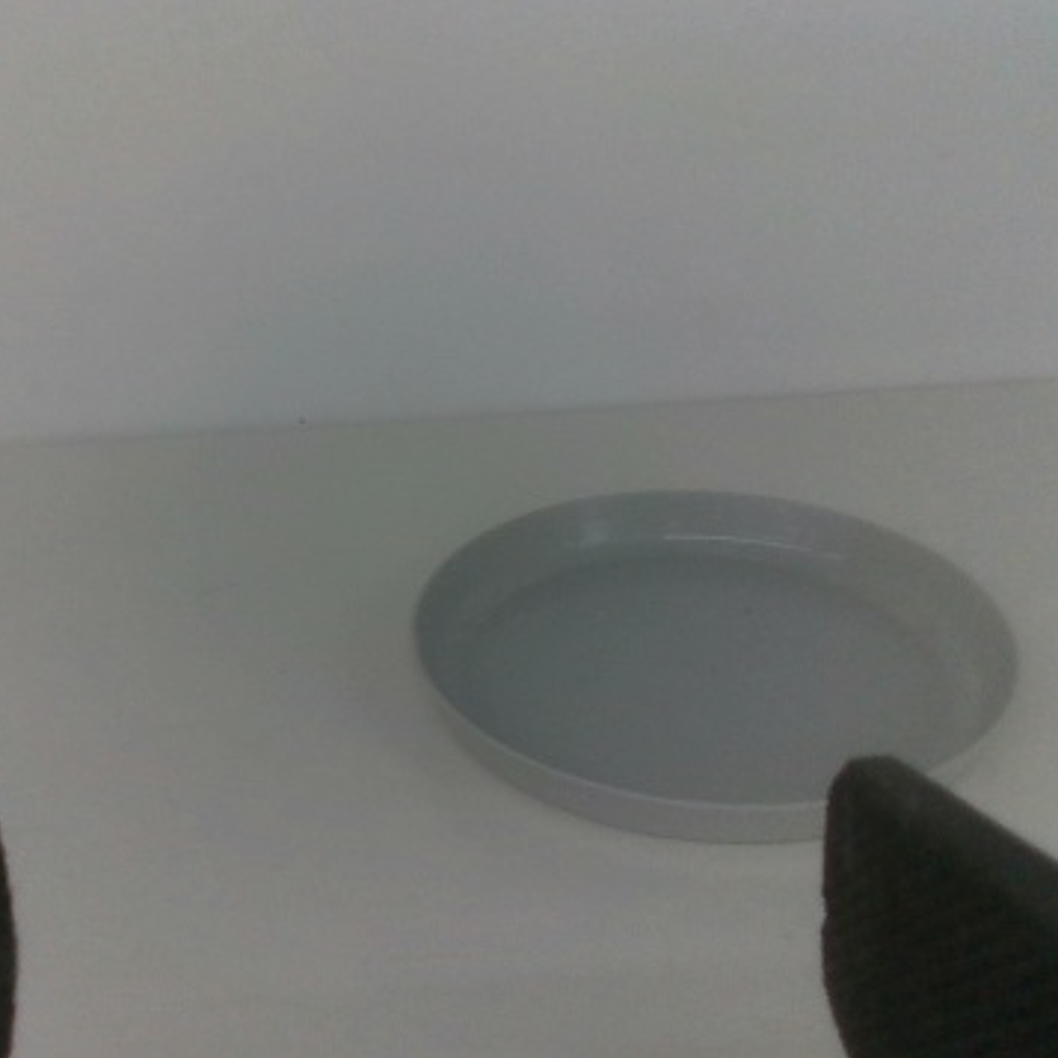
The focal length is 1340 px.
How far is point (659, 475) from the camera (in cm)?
57.8
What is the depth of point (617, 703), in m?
0.424
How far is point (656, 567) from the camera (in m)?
0.502
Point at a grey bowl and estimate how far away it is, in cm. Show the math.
Pixel: (691, 644)
Edges: (425, 666), (1015, 666)
Apparent size = 1015 - 425 = 590 px
Physical size: about 18.3 cm
Depth = focal length * physical size / apparent size = 1340 * 18.3 / 590 = 41.6 cm
